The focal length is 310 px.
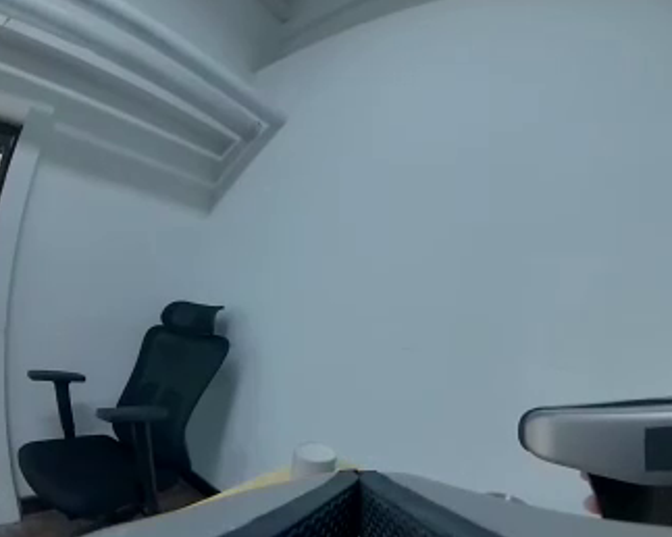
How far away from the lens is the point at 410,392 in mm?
962

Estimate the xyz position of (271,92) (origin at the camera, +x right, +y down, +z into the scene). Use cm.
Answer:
(-37.2, -101.3, 172.3)

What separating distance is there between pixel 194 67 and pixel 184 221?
32.17 inches

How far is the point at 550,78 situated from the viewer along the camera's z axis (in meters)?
0.894

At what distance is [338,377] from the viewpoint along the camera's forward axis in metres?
1.128

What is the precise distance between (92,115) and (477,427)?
207.1 cm

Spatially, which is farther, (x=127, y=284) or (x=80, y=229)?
(x=127, y=284)

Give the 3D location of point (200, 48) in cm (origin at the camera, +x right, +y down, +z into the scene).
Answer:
(-76.0, -125.1, 157.2)

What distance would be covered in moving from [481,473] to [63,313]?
179.1cm

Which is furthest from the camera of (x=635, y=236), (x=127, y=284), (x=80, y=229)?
(x=127, y=284)

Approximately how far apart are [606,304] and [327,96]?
4.662 feet

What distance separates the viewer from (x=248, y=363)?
4.614 ft

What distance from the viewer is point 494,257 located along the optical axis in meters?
0.906

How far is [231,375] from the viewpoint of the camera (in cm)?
145.9

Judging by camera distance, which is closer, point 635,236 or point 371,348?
point 635,236

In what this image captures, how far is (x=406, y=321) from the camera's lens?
1.024m

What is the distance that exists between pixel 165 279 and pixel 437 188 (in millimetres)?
1423

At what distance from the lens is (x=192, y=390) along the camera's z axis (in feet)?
3.947

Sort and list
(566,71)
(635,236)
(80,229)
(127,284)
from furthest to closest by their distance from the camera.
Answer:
(127,284)
(80,229)
(566,71)
(635,236)

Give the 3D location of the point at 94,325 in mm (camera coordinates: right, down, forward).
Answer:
(-1154, 236, 1294)

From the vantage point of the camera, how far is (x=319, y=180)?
4.493 ft

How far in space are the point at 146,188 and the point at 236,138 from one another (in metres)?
0.576

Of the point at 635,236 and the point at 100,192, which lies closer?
the point at 635,236
